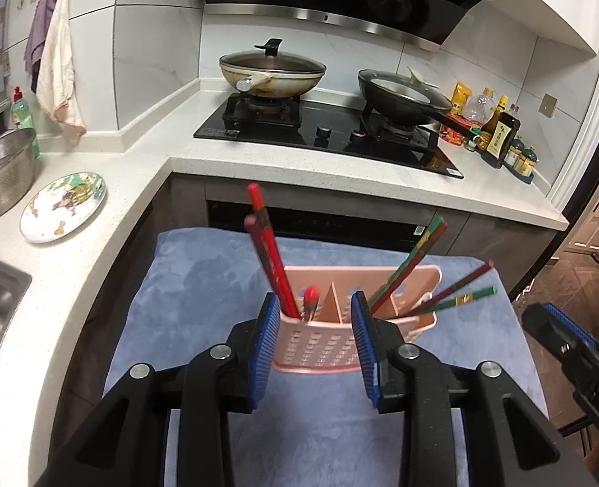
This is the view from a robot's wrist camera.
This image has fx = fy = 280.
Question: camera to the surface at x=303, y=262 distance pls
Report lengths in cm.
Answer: 46.9 centimeters

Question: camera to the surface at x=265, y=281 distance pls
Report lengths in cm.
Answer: 43.1 centimeters

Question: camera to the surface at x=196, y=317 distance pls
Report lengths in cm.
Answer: 36.7 centimeters

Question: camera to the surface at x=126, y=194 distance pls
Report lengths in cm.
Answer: 44.1 centimeters

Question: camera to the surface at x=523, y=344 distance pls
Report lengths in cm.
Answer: 37.8 centimeters

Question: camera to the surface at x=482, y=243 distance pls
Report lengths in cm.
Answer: 75.3 centimeters

